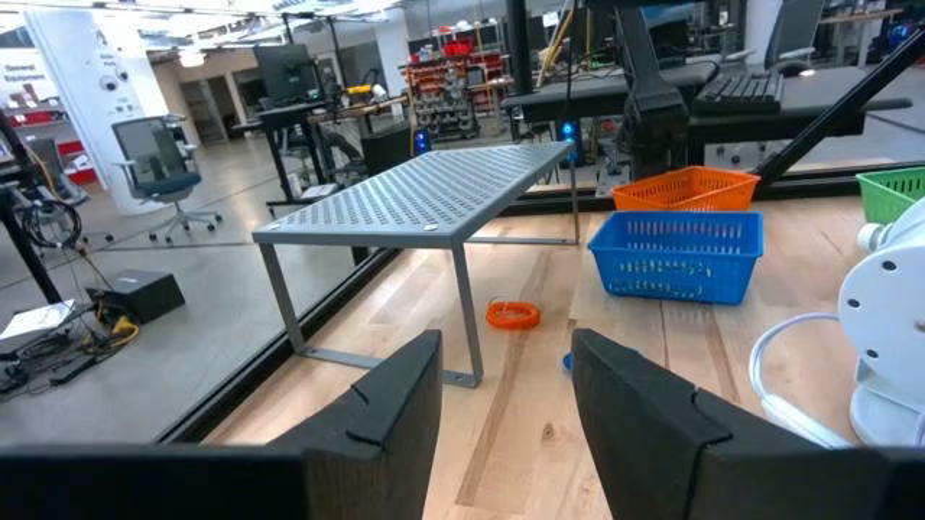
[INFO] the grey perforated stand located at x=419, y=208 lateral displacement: 2 inches left.
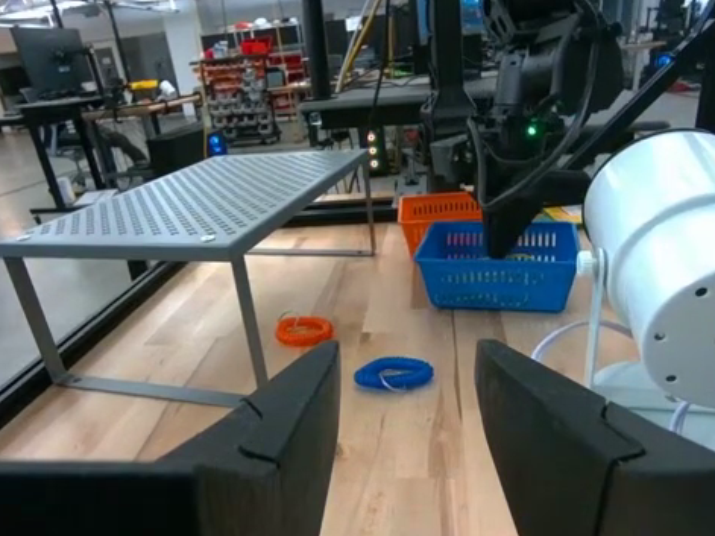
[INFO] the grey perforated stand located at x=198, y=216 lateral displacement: 6 inches left.
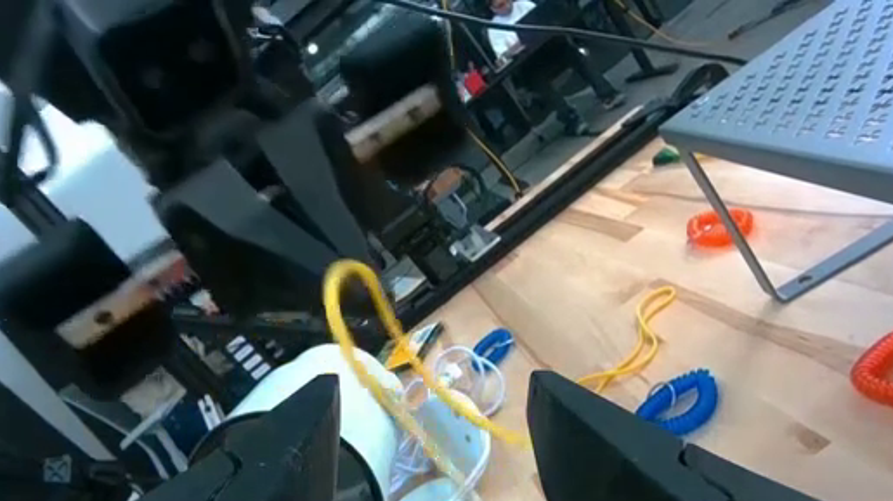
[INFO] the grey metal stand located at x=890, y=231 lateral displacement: 11 inches right.
